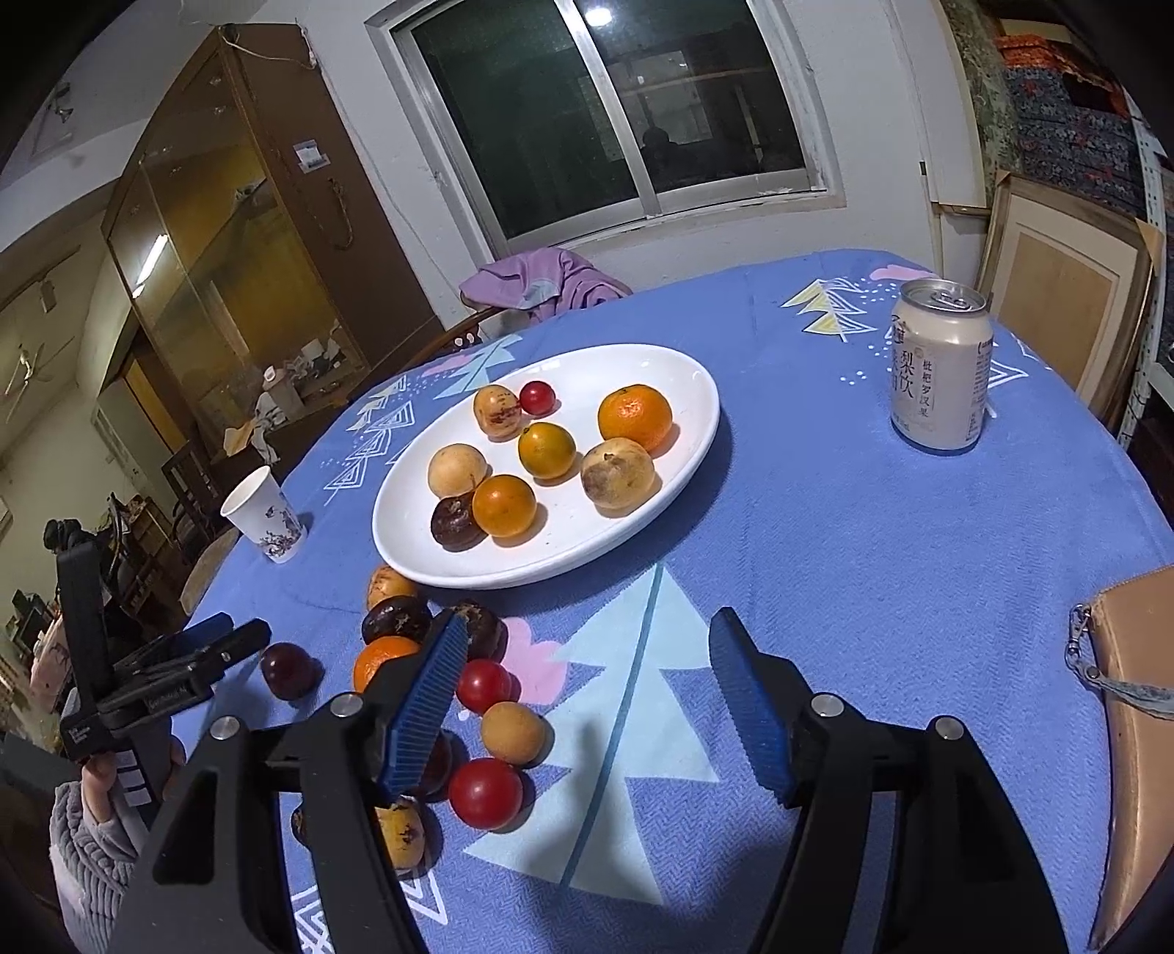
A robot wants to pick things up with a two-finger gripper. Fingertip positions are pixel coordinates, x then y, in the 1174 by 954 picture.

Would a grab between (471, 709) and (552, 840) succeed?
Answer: No

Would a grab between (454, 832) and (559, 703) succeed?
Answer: Yes

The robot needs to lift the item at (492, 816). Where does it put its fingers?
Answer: [[462, 760], [558, 782]]

